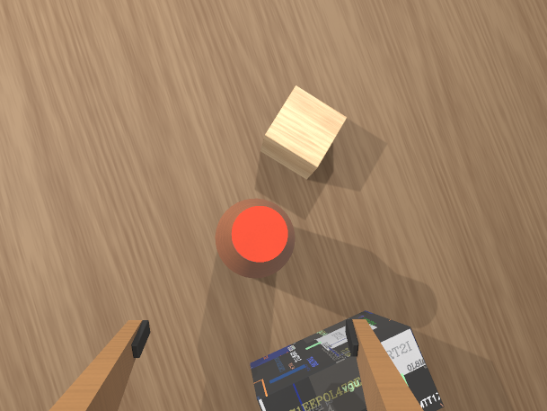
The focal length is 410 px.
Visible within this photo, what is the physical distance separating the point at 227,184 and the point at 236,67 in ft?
0.339

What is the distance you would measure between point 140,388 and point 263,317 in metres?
0.109

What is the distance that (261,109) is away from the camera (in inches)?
14.23

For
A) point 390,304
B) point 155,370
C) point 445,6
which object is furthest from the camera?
point 445,6

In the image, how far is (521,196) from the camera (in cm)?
37.6

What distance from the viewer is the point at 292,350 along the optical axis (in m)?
0.317

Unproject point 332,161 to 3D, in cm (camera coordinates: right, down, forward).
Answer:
(5.2, -3.8, 36.2)

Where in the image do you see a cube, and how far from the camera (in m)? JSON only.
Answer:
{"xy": [302, 132], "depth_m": 0.314}

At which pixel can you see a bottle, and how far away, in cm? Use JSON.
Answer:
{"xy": [255, 238], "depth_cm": 21.9}

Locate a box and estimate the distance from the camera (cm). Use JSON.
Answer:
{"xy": [334, 376], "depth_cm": 24.9}

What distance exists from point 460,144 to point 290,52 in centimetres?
17.5

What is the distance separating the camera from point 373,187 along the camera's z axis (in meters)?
0.362

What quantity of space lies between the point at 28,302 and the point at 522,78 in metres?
0.473

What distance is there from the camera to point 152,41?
1.180 feet

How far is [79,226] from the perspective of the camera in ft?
1.092

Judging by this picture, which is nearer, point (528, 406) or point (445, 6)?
point (528, 406)

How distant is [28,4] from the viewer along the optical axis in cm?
35.3

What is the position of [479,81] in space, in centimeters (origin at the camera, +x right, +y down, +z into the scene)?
(19.2, -11.6, 38.7)

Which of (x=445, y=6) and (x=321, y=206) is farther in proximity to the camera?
(x=445, y=6)

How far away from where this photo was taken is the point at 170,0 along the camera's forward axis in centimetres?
36.6
